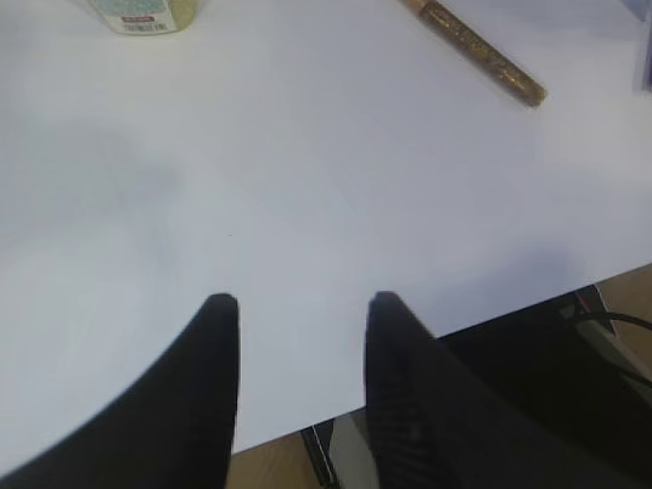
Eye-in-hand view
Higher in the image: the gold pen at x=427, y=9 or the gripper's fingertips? the gold pen at x=427, y=9
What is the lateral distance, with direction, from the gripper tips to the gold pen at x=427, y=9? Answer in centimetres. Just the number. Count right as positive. 8
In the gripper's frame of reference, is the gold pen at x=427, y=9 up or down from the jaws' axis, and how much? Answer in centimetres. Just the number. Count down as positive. -4
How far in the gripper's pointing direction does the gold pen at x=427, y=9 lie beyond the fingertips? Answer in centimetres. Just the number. 30
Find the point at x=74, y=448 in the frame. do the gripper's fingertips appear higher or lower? higher
